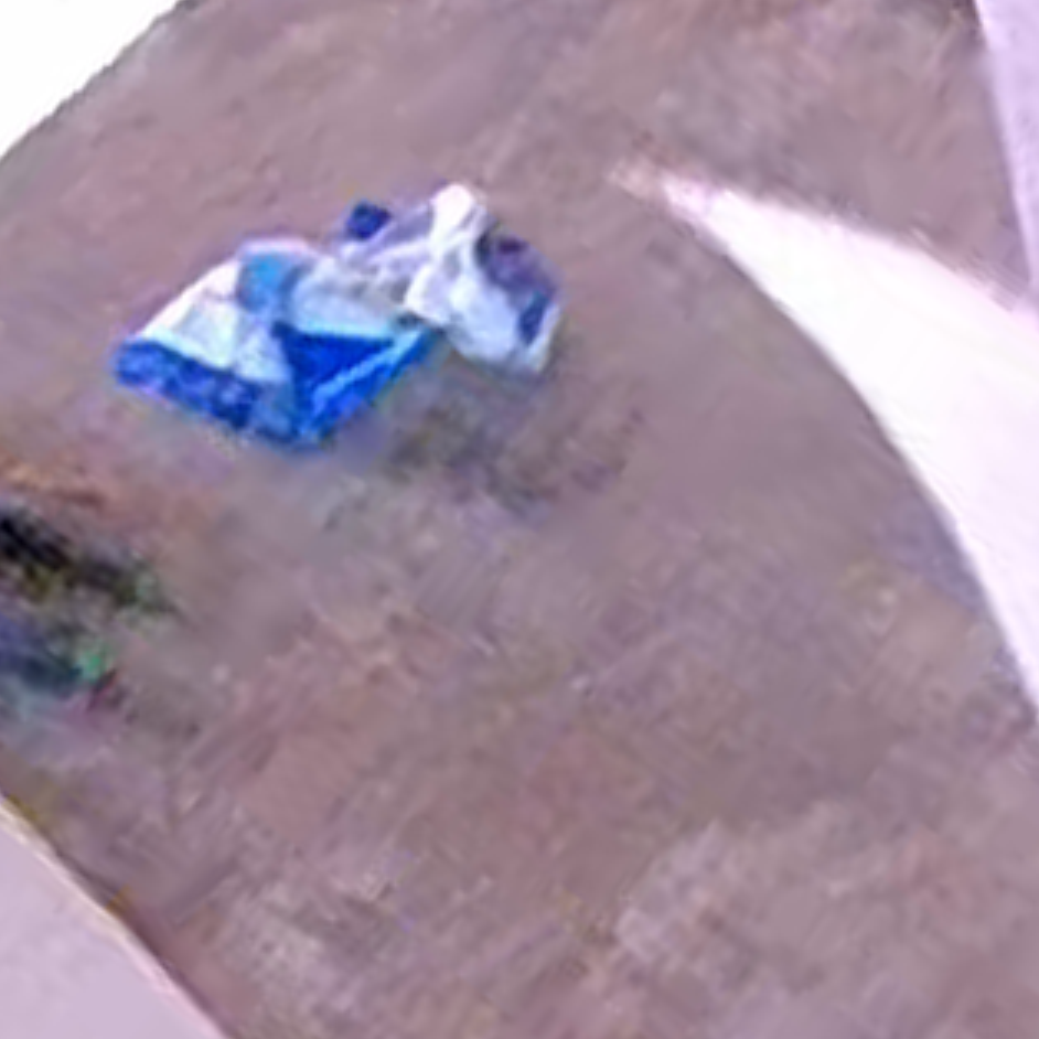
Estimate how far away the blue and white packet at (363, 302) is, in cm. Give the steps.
Endpoints: (129, 391), (537, 254)
Actual size ≈ 14.1 cm
Apparent size = √((537 - 129)² + (391 - 254)²) = 430 px
Focal length ≈ 2610 px
Distance from the camera = focal length · actual size / apparent size = 2610 · 14.1 / 430 = 85.6 cm
